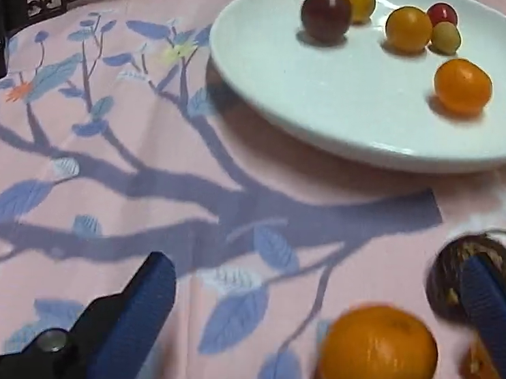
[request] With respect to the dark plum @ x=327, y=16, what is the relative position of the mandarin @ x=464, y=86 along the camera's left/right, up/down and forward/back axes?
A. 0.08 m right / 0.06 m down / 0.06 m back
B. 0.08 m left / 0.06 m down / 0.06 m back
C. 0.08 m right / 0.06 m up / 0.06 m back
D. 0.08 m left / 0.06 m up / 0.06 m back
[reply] A
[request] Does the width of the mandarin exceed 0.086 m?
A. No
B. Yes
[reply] A
